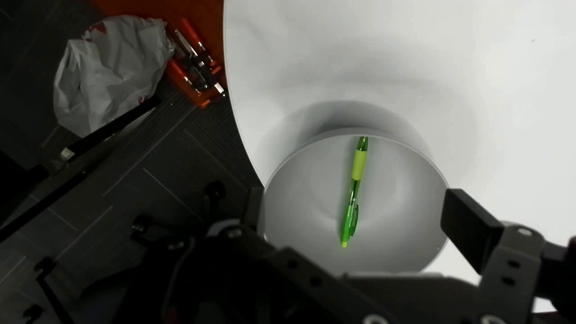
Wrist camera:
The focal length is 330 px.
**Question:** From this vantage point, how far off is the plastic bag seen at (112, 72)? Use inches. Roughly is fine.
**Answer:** Around 32in

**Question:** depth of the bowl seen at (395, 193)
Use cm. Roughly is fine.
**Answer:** Around 34cm

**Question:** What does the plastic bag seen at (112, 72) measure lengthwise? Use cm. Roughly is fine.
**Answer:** Around 34cm

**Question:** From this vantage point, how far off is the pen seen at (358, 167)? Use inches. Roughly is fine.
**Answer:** Around 13in

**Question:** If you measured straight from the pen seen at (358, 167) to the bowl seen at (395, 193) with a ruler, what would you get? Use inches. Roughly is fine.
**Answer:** Around 2in

